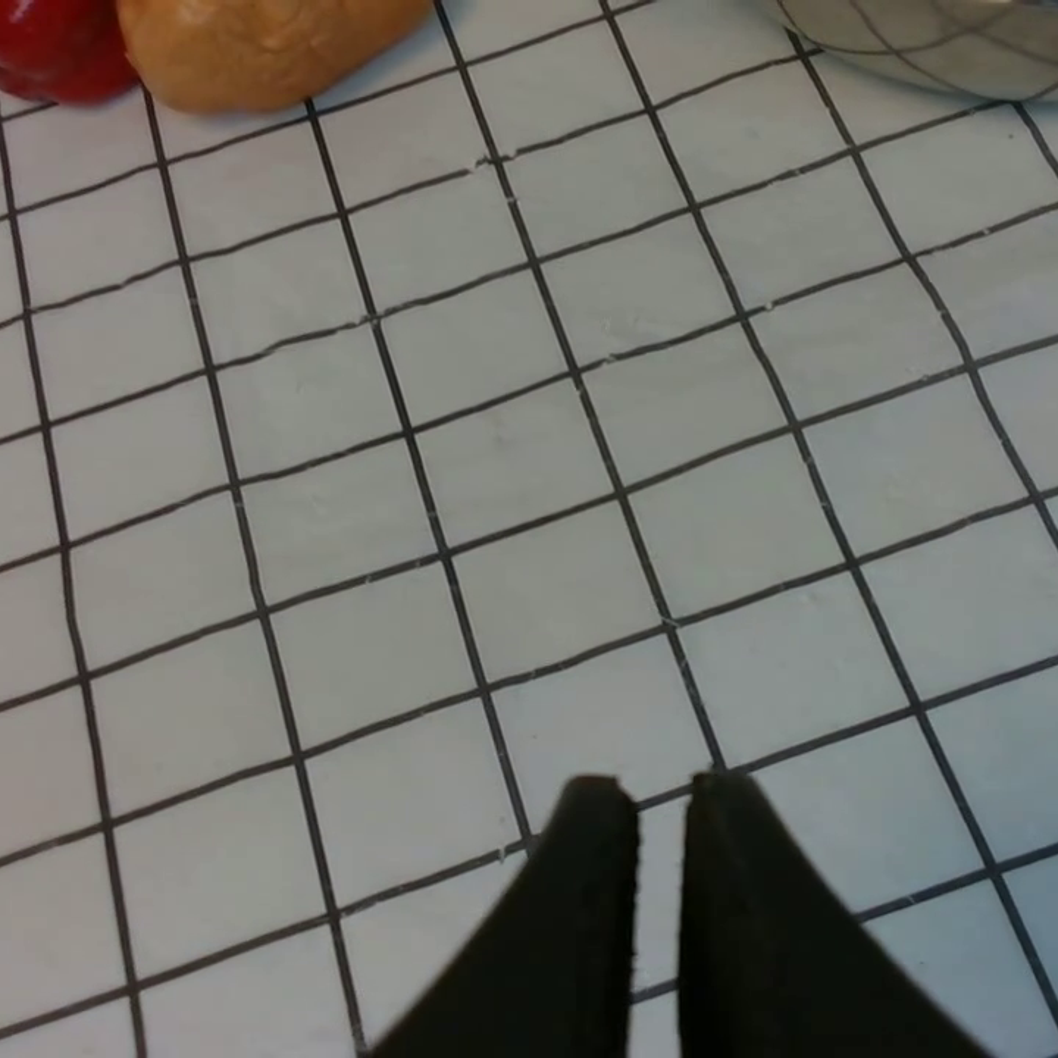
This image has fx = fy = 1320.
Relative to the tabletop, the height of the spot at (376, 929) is 0.0 inches.
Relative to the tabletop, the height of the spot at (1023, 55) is 1.3 inches.
